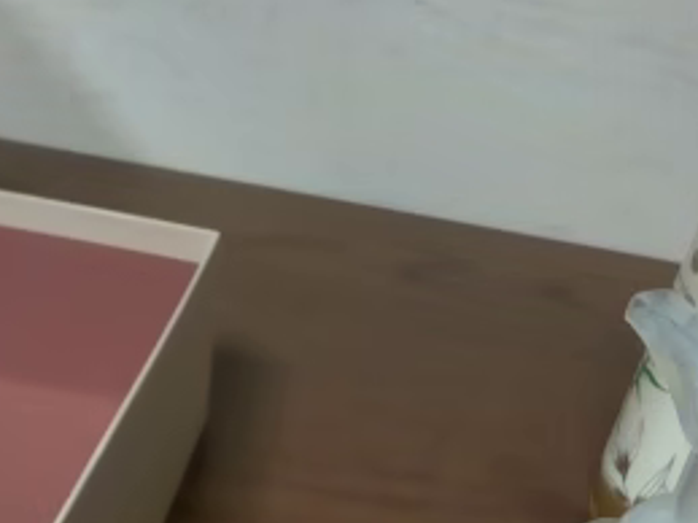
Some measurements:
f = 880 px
<question>Which of the spot at column 470, row 98 or the spot at column 28, row 502 is the shorter distance from the camera?</question>
<answer>The spot at column 28, row 502.</answer>
<question>Hey, which is nearer the camera, the spot at column 181, row 354 or the spot at column 300, row 184?</question>
<answer>The spot at column 181, row 354.</answer>
<question>how far away is the spot at column 375, row 71 from the camera in this shot
(Unit: mm)</question>
<answer>581 mm.</answer>
<question>Based on this photo, what's the distance between the spot at column 28, row 502 and the spot at column 181, row 354? (Unit: mm)</question>
<answer>89 mm.</answer>
<question>The spot at column 332, row 403 or the spot at column 278, row 287: which one is nearer the camera?</question>
<answer>The spot at column 332, row 403.</answer>
<question>From the spot at column 375, row 71, how far is the spot at column 332, row 403? (Unit: mm)</question>
<answer>258 mm.</answer>
